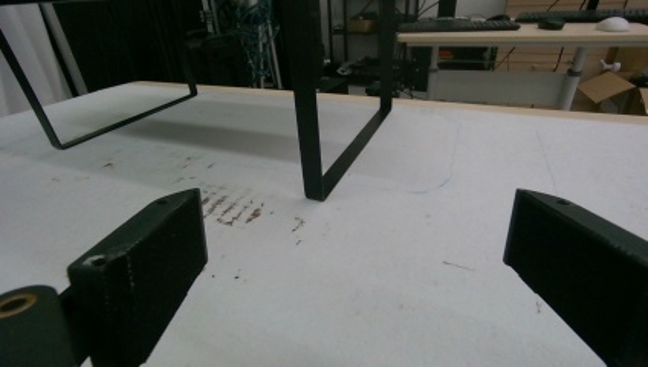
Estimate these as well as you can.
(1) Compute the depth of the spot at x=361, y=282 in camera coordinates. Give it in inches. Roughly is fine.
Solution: Roughly 7 in.
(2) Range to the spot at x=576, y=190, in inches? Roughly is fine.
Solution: It's about 9 in away.
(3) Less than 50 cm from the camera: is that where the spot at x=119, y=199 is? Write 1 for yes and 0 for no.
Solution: 1
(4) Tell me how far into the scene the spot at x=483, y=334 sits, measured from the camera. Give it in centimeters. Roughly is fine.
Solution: Close to 14 cm.
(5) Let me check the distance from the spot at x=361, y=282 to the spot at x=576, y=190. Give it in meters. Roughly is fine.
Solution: Best guess: 0.18 m.
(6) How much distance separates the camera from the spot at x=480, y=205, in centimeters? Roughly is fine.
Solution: Maybe 22 cm.
